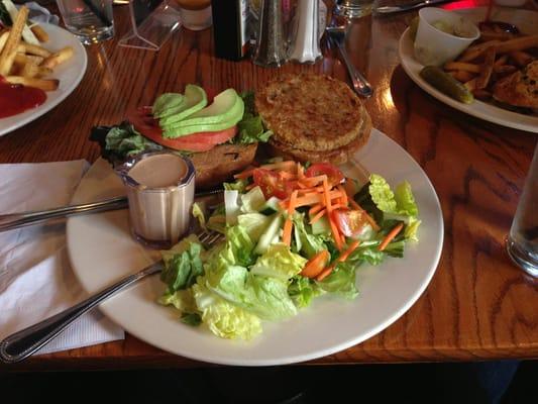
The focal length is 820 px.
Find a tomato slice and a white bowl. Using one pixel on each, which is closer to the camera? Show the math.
Tomato slice: at (178, 142), depth ≈ 67.8 cm
White bowl: at (440, 39), depth ≈ 83.4 cm
Compare the depths: 67.8 < 83.4
Closer to the camera: tomato slice
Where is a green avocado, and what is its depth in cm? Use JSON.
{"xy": [211, 115], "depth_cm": 68.7}
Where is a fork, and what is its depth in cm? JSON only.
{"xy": [352, 71], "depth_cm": 87.9}
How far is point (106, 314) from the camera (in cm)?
58.4
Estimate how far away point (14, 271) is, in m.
0.629
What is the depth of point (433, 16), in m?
0.879
